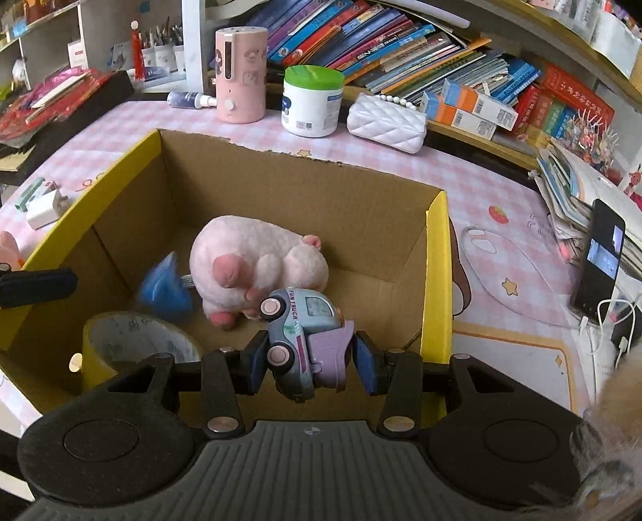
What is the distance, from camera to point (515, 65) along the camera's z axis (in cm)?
37.1

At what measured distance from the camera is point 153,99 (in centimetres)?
52.1

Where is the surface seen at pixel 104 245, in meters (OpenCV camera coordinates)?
(-0.155, -0.015, 0.188)

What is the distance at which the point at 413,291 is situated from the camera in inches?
7.62

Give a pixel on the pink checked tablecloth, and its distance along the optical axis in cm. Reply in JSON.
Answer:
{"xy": [522, 192], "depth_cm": 43.6}

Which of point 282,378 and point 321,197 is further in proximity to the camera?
point 321,197

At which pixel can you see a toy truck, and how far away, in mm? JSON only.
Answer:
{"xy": [303, 341], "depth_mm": 122}

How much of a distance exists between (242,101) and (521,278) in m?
0.47

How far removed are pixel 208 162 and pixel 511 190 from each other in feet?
1.60

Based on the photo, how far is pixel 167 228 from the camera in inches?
10.58

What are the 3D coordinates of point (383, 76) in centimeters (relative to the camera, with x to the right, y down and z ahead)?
(13.9, -35.8, 47.2)

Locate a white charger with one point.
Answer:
(44, 209)

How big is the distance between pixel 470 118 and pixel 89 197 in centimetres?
56.2

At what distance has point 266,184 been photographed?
0.23 metres

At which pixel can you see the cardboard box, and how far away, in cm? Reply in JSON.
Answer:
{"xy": [281, 168], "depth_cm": 21.2}

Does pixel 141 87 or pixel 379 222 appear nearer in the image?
pixel 379 222

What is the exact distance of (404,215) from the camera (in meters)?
0.21

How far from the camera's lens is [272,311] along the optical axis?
5.24 inches

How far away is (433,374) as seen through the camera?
0.284 feet

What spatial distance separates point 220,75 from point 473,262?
445 mm

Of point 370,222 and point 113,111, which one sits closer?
point 370,222

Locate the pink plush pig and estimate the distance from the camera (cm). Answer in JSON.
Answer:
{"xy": [249, 265], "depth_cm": 18.7}
